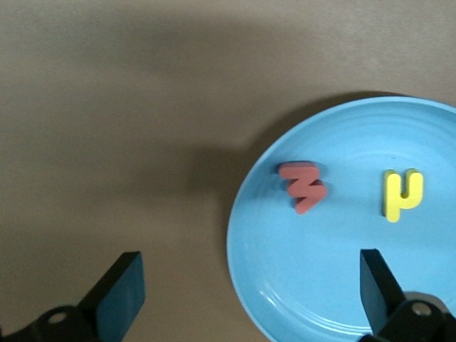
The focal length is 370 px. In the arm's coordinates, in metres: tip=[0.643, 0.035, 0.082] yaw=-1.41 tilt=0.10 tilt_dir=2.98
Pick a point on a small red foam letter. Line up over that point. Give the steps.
Small red foam letter: pixel (305, 186)
Going straight down, the gripper lands at: (262, 191)
Error right in the image: about 0.028 m
Error up in the image: about 0.002 m
Image right, in the arm's axes = (cos(yaw), sin(yaw)) = (cos(-1.41), sin(-1.41)) = (0.160, -0.987)
Image up, in the arm's axes = (-sin(yaw), cos(yaw)) = (0.987, 0.160)
Move = error right * image right + error up * image up = 0.028 * (0.160, -0.987) + 0.002 * (0.987, 0.160) = (0.006, -0.027) m
New position = tip + move = (0.643, 0.035) + (0.006, -0.027) = (0.649, 0.008) m
Length of the move = sqrt(0.006^2 + (-0.027)^2) = 0.028 m
Already lined up (within 0.02 m)? 0.028 >= 0.02, so no
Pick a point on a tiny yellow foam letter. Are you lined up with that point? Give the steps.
Tiny yellow foam letter: pixel (395, 200)
Going straight down, the gripper lands at: (262, 191)
Error right in the image: about 0.086 m
Error up in the image: about -0.008 m
Image right, in the arm's axes = (cos(yaw), sin(yaw)) = (cos(-1.41), sin(-1.41)) = (0.160, -0.987)
Image up, in the arm's axes = (-sin(yaw), cos(yaw)) = (0.987, 0.160)
Move = error right * image right + error up * image up = 0.086 * (0.160, -0.987) + (-0.008) * (0.987, 0.160) = (0.006, -0.086) m
New position = tip + move = (0.643, 0.035) + (0.006, -0.086) = (0.649, -0.051) m
Length of the move = sqrt(0.006^2 + (-0.086)^2) = 0.086 m
Lined up (within 0.02 m)? 0.086 >= 0.02, so no
